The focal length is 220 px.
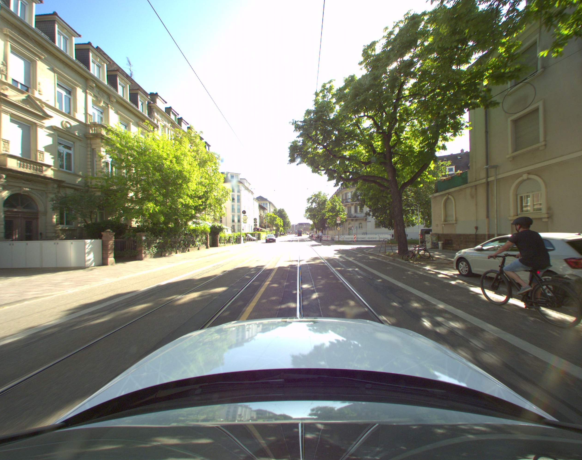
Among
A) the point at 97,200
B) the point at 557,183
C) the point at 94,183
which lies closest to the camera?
the point at 557,183

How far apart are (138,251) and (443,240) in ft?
66.9

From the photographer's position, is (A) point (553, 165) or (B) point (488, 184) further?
(B) point (488, 184)

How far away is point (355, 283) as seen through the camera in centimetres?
681

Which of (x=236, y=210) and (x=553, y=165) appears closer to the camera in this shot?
(x=553, y=165)

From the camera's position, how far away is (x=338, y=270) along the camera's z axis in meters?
9.08

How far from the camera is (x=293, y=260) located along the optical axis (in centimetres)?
1269

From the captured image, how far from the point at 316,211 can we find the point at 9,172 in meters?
46.5

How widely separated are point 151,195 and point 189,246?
5.63 meters

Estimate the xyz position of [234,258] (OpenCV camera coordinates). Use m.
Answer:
(-3.63, 1.84, 14.51)

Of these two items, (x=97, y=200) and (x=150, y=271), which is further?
(x=97, y=200)

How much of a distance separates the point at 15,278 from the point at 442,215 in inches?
885

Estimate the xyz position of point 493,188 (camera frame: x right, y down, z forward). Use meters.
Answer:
(10.82, -2.19, 11.74)

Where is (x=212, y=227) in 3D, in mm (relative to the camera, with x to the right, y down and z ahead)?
(-9221, -255, 26757)

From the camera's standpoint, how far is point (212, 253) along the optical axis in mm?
18483

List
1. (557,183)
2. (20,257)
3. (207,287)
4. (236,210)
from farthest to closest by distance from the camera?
(236,210) → (20,257) → (557,183) → (207,287)

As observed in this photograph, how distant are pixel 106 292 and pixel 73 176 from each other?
14.9 m

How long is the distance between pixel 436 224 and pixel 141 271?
751 inches

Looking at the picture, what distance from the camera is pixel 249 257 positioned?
15.5 meters

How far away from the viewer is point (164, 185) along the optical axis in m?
15.7

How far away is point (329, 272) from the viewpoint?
8773mm

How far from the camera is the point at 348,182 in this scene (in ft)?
57.9

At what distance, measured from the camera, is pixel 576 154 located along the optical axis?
8.11 metres
